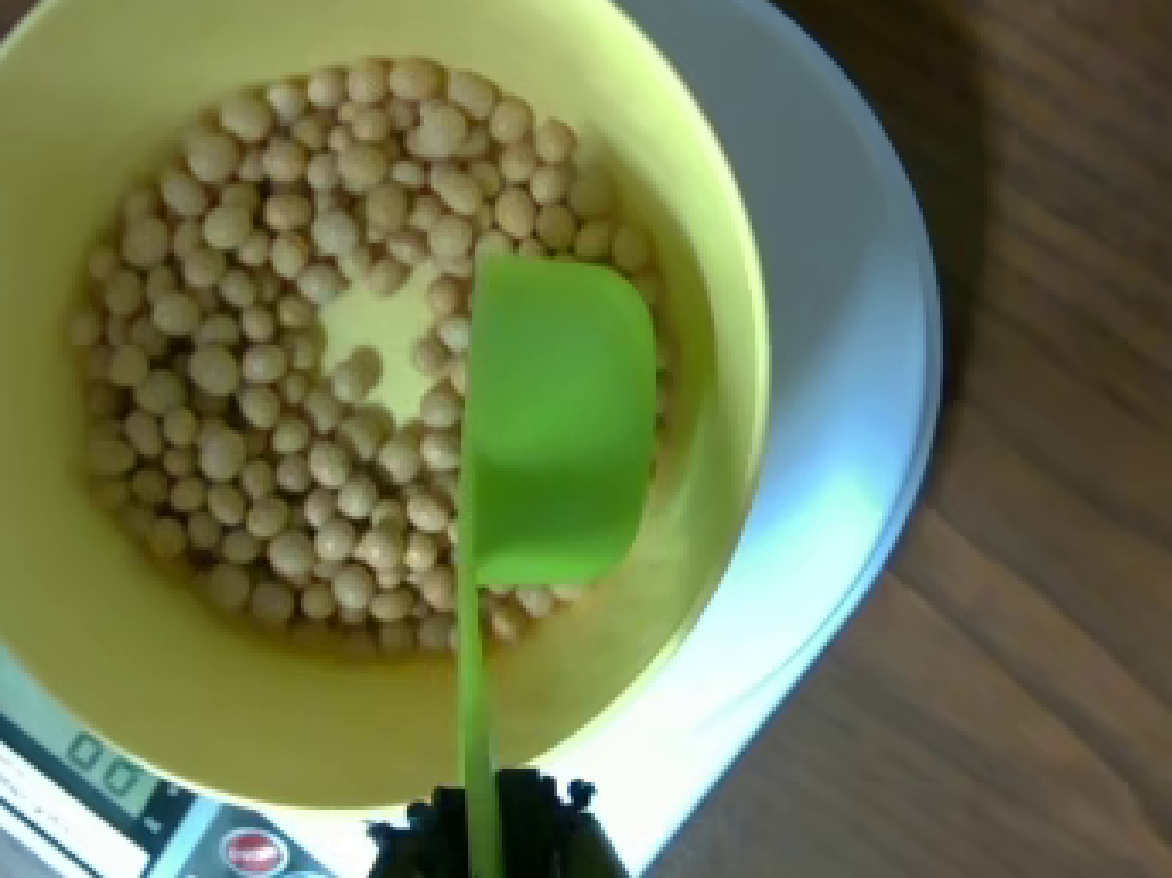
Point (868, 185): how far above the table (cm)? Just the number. 3.8
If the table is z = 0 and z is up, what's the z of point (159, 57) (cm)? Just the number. 6.4
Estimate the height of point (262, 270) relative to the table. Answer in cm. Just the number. 4.8
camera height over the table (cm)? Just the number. 22.2
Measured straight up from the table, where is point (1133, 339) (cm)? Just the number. 0.0
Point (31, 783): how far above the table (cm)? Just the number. 1.7
